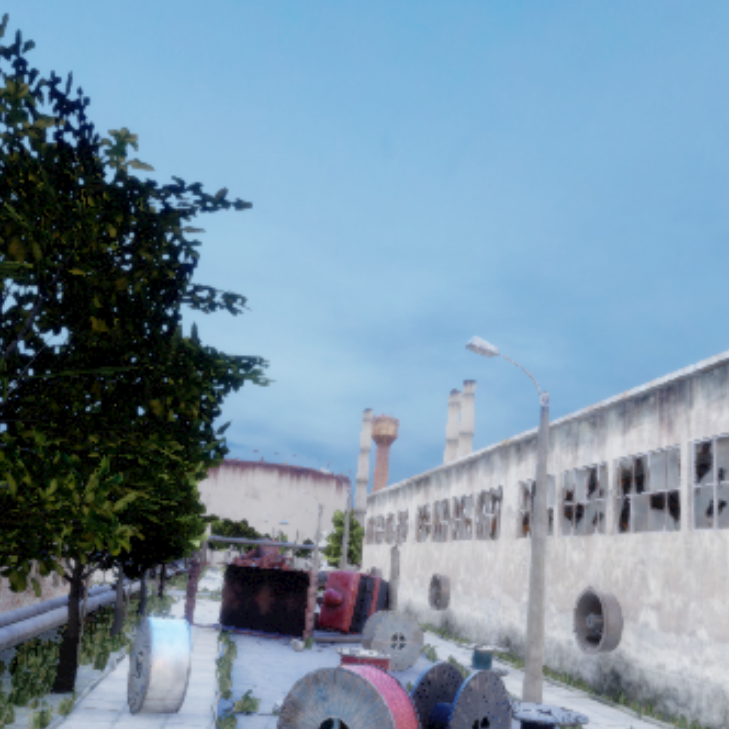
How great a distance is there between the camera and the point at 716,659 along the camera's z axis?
1761cm

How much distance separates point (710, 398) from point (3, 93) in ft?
62.3

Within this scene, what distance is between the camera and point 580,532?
4953 centimetres

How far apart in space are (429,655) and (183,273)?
24776 millimetres

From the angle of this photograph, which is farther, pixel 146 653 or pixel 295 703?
pixel 146 653

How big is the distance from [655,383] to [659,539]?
4808mm

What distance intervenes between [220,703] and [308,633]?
44.9 feet

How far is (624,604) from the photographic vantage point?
22.1 meters

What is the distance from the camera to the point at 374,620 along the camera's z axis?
24.8 m

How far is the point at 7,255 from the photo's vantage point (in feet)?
20.2

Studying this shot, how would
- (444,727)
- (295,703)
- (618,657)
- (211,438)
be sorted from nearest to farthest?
(211,438) < (295,703) < (444,727) < (618,657)

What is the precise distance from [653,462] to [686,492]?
7079 millimetres

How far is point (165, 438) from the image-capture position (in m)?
7.62

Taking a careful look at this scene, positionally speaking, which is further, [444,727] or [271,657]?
[271,657]

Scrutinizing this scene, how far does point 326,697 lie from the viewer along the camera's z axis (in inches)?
404

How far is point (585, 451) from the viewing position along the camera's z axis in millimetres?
26422

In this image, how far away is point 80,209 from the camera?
552 centimetres

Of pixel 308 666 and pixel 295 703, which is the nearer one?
pixel 295 703

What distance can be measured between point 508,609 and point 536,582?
13.4 m

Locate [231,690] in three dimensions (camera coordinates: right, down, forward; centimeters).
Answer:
(-359, 893, 1823)

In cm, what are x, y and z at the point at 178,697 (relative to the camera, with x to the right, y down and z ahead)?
(-400, 725, 1450)

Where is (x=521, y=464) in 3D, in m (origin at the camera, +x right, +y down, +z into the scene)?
(7.28, 4.82, 32.11)

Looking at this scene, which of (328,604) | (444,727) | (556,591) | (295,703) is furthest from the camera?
(328,604)
